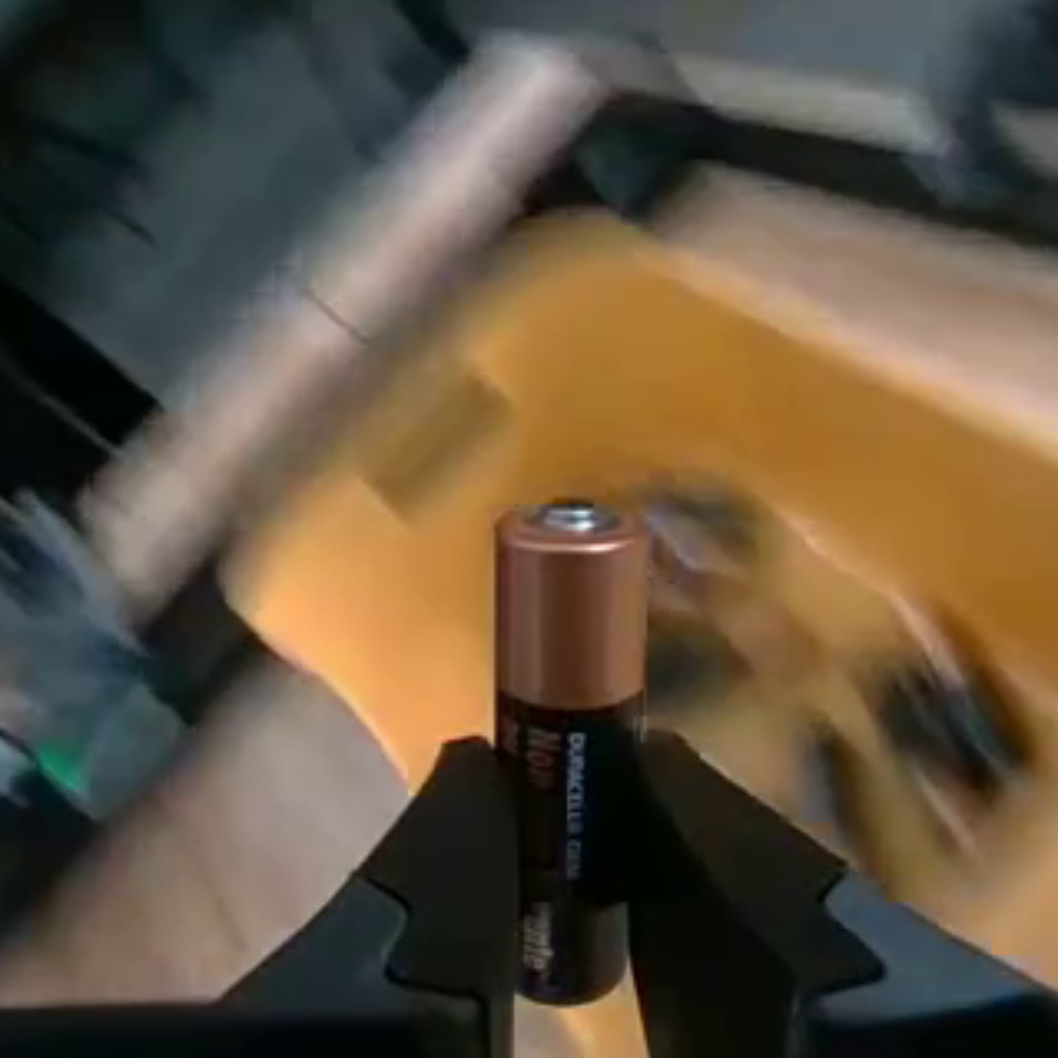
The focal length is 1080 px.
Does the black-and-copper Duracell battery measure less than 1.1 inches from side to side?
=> yep
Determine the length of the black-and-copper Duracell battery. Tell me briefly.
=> I make the black-and-copper Duracell battery about 1.8 inches.
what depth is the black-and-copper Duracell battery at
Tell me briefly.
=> Depth: 3.6 inches.
